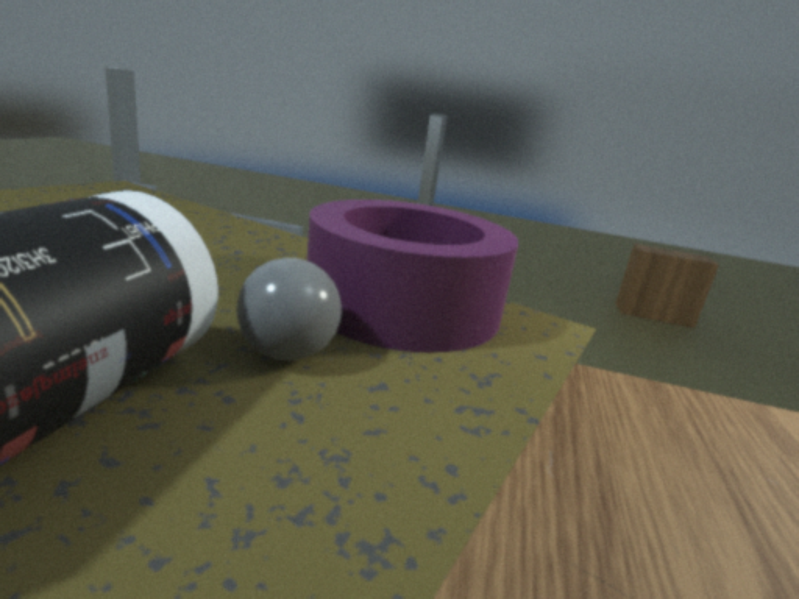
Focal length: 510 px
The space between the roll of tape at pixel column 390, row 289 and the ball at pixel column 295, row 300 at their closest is 0.4 inches.
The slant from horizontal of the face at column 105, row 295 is 64 deg.
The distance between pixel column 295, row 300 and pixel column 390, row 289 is 1.9 inches.
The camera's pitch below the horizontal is 22 deg.
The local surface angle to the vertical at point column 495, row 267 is 0 deg.
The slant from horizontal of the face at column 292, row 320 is 78 deg.
